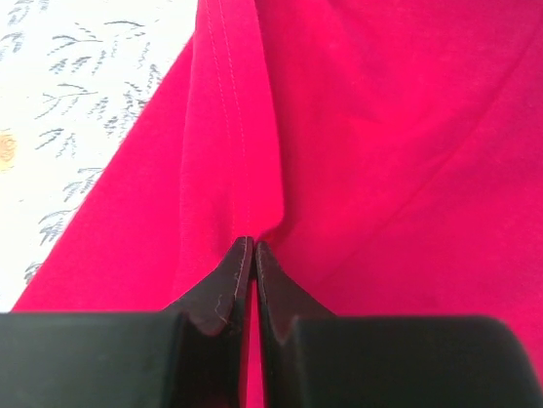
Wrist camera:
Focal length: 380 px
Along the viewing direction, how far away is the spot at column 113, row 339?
0.032 m
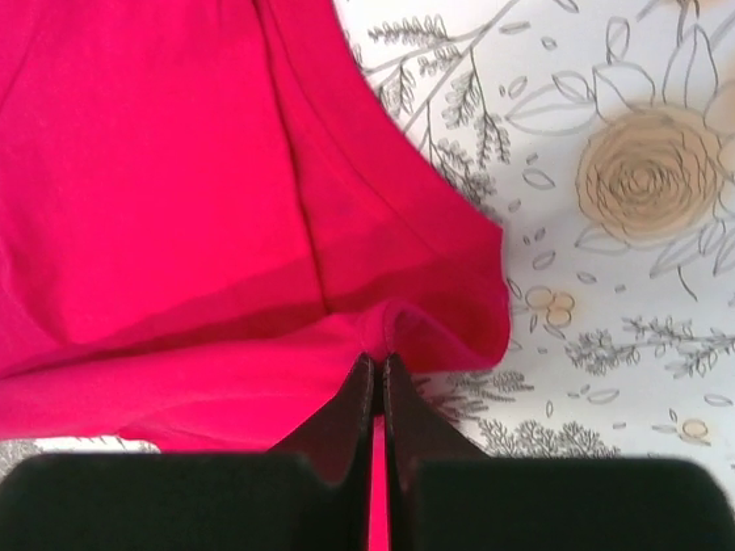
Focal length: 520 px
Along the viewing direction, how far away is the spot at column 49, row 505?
0.032 m
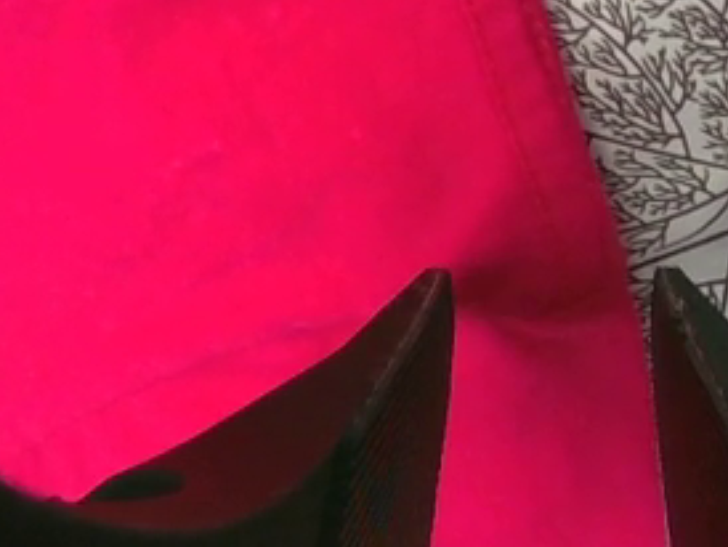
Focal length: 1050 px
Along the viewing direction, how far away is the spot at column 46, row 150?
0.188 m
